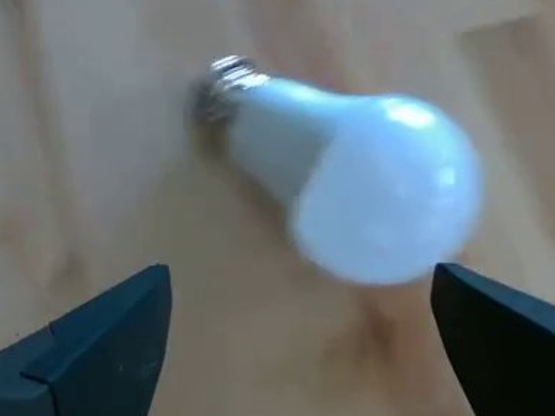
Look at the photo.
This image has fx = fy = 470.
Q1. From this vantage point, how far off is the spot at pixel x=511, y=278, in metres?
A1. 0.188 m

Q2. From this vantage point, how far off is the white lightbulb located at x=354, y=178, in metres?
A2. 0.128 m

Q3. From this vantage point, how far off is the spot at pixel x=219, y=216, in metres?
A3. 0.174 m

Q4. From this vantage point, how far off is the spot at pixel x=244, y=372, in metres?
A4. 0.164 m

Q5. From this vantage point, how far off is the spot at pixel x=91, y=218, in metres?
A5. 0.167 m

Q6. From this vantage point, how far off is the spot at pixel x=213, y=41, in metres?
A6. 0.190 m

